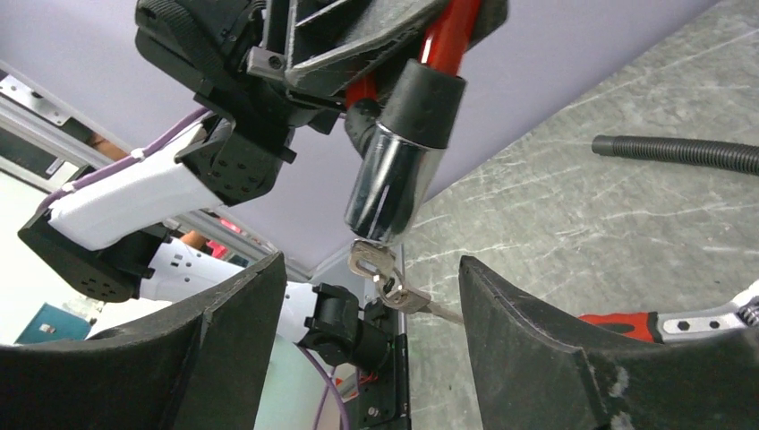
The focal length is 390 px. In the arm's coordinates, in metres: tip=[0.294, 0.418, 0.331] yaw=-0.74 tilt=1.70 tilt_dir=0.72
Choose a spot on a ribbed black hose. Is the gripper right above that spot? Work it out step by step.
Ribbed black hose: at (734, 157)
Going straight down, the gripper lands at: (371, 262)
Offset right in the picture ≈ 0.186 m
Offset up in the picture ≈ 0.213 m
Picture right, in the arm's axes = (cos(yaw), sin(yaw)) = (cos(-0.74), sin(-0.74)) = (0.738, -0.674)
Picture up, in the arm's axes = (-sin(yaw), cos(yaw)) = (0.674, 0.738)
Move = offset right × picture right + offset up × picture up = 0.186 × (0.738, -0.674) + 0.213 × (0.674, 0.738) = (0.281, 0.032) m
New position = tip + move = (0.294, 0.418) + (0.281, 0.032) = (0.575, 0.450) m
Distance to move = √(0.281² + 0.032²) = 0.283 m
Lined up (within 0.02 m)? 0.283 ≥ 0.02, so no
